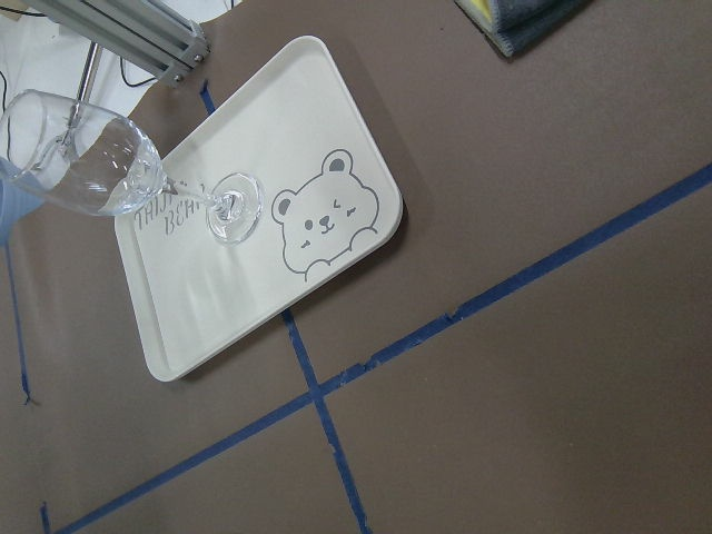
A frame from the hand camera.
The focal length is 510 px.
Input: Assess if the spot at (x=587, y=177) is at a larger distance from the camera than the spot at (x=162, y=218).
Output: No
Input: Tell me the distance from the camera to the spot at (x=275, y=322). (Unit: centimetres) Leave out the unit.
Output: 45.0
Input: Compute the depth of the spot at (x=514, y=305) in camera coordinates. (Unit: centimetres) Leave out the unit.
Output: 34.7
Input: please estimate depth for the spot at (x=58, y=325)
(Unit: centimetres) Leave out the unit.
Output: 62.2
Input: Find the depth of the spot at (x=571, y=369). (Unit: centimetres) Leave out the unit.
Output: 32.2
